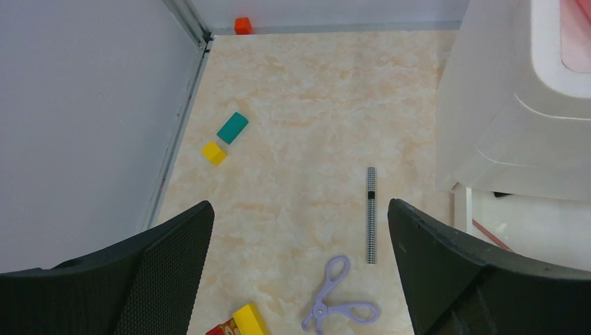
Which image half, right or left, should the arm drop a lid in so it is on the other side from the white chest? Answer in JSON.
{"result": "left"}
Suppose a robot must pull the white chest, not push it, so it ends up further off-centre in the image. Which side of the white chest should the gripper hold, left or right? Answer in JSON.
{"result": "right"}
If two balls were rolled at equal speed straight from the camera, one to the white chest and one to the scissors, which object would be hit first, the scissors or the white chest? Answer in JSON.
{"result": "the white chest"}
